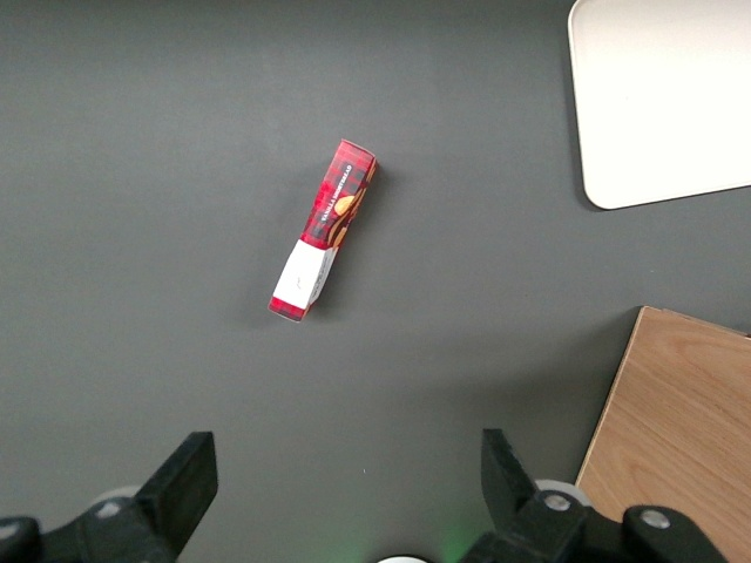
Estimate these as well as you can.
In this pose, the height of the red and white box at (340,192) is 11.1 centimetres.
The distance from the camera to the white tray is 57.3 centimetres.
